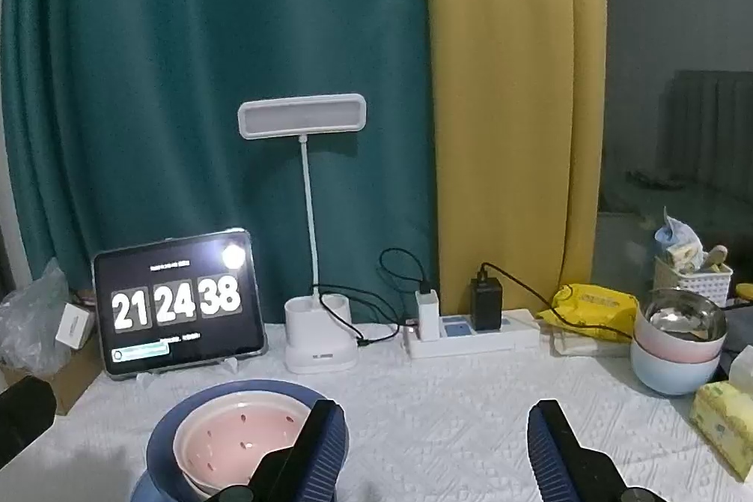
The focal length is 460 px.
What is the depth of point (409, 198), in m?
0.654
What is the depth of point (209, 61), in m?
0.538
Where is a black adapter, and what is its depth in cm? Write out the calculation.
Location: (485, 287)
Opposite edges: (486, 272), (486, 330)
Span in pixels = 330 - 272 = 58 px
Actual span ≈ 8.3 cm
Depth = focal length · actual span / span in pixels = 460 · 8.3 / 58 = 65.8 cm
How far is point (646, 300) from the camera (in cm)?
52.1
